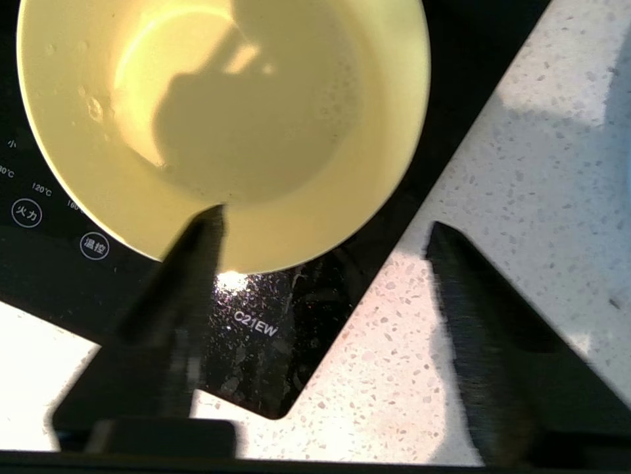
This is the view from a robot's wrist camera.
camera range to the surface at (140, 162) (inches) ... 6.7
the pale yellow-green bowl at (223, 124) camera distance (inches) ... 6.8
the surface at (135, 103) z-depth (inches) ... 6.5
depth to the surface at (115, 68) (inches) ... 6.2
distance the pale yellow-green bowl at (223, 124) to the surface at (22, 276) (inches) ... 4.3
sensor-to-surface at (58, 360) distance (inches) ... 7.5
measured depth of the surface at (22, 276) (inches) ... 6.9
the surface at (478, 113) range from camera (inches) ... 7.5
